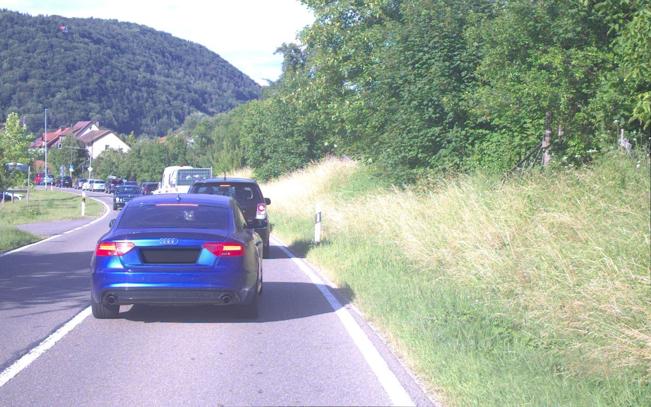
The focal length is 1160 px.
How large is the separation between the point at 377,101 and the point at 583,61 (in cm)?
1522

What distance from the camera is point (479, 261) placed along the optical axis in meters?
15.5

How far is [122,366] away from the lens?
9.50 metres

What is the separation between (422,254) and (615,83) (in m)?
7.03

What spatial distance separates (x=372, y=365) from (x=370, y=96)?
116 ft

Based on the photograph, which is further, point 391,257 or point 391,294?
point 391,257

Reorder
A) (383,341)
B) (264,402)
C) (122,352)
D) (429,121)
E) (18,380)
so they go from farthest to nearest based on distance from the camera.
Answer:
(429,121) → (383,341) → (122,352) → (18,380) → (264,402)

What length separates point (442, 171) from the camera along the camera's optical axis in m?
35.4

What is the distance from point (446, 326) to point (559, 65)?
1286 centimetres

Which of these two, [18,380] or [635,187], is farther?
[635,187]

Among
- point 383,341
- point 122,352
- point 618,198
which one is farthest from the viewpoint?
point 618,198

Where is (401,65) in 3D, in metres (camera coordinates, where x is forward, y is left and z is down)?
(36.04, -2.42, -4.13)

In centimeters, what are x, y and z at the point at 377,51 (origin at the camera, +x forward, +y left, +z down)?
(4128, -194, -522)

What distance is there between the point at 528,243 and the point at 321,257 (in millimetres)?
6632

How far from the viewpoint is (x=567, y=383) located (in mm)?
8353

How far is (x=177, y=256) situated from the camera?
11.9m

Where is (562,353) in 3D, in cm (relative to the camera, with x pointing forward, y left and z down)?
(977, -201, 129)

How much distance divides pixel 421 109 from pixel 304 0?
10.4 metres

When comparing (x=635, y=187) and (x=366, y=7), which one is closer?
(x=635, y=187)

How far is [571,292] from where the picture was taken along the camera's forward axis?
40.8 feet

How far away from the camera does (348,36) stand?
41909 mm

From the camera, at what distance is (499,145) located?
3346 cm

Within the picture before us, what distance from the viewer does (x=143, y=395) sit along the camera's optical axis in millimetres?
8359
